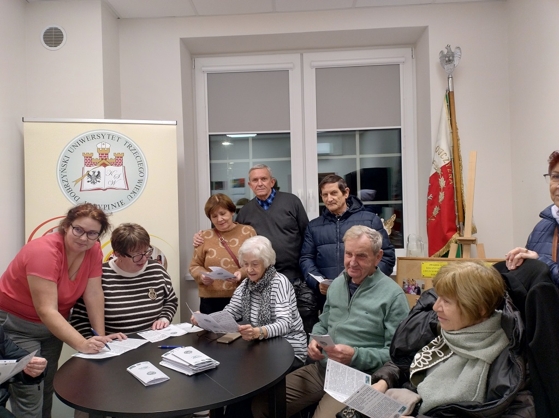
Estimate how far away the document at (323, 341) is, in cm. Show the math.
Edges: (308, 333), (335, 345)
Actual span ≈ 12.5 cm
Span in the image = √((335 − 308)² + (345 − 333)²) = 30 px
Focal length ≈ 400 px
Distance = focal length × actual span / span in the image = 400 × 12.5 / 30 = 166.7 cm
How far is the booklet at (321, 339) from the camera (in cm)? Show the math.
Edges: (308, 333), (335, 345)
Actual span ≈ 12.5 cm
Span in the image = √((335 − 308)² + (345 − 333)²) = 30 px
Distance = focal length × actual span / span in the image = 400 × 12.5 / 30 = 166.7 cm
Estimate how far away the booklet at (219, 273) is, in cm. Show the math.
Edges: (203, 274), (235, 276)
Actual span ≈ 18.8 cm
Span in the image = √((235 − 203)² + (276 − 274)²) = 32 px
Distance = focal length × actual span / span in the image = 400 × 18.8 / 32 = 235.0 cm
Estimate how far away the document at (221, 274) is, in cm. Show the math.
Edges: (203, 274), (235, 276)
Actual span ≈ 18.8 cm
Span in the image = √((235 − 203)² + (276 − 274)²) = 32 px
Distance = focal length × actual span / span in the image = 400 × 18.8 / 32 = 235.0 cm
